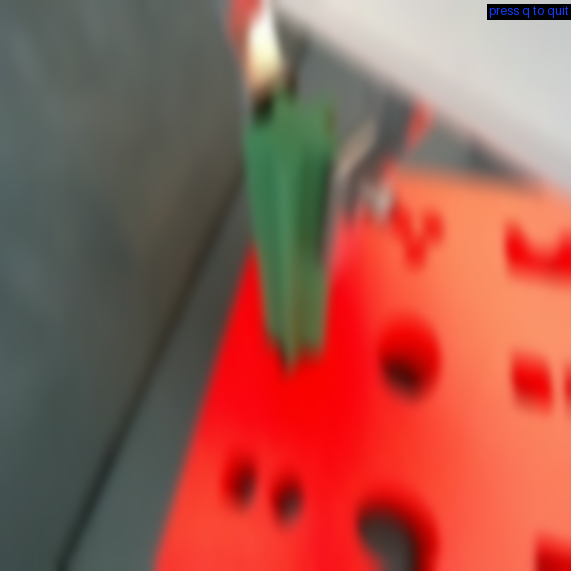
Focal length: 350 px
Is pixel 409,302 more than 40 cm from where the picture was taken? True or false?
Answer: False
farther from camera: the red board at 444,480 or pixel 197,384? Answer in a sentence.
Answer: That's pixel 197,384.
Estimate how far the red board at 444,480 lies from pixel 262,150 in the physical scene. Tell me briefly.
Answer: Roughly 13.7 cm in a straight line.
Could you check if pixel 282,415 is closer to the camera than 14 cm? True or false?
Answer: False
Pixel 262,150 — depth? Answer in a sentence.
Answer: Its depth is about 11.9 cm.
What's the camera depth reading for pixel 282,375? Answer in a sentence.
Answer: That's 20.0 cm.
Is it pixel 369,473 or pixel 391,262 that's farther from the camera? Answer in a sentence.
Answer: The farther one is pixel 391,262.
